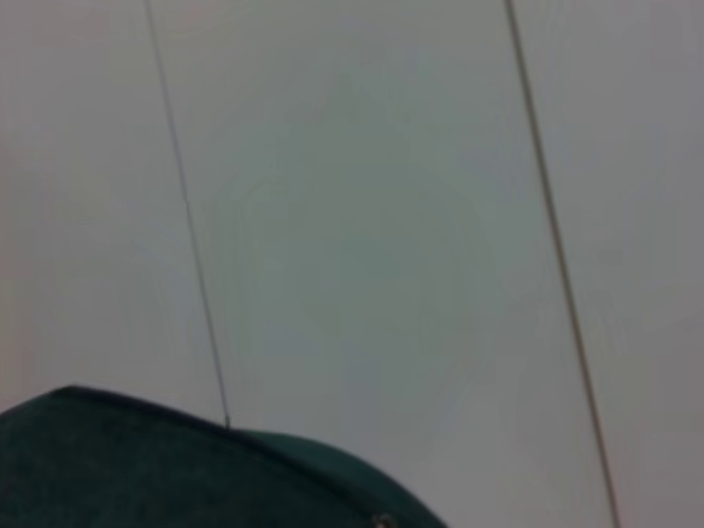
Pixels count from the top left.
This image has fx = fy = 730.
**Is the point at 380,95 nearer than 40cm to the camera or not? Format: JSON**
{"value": false}

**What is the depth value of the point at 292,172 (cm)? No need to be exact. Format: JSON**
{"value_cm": 63}

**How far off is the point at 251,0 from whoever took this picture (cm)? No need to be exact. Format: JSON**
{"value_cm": 64}

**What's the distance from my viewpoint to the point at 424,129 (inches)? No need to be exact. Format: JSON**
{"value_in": 21}

